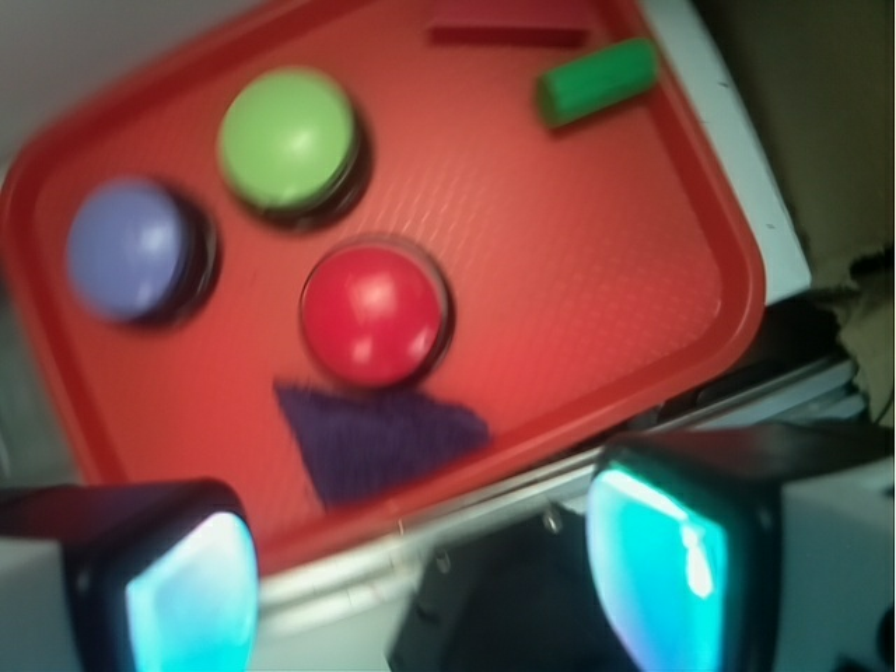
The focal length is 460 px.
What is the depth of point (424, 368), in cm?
25.5
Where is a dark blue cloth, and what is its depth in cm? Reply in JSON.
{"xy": [375, 438], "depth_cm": 25.3}
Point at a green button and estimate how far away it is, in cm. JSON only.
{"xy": [287, 137], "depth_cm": 24.1}
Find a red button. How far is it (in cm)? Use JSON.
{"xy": [371, 312], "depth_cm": 23.6}
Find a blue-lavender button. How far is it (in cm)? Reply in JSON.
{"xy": [130, 251], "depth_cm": 24.8}
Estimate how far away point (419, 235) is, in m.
0.269
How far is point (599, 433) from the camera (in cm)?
25.6
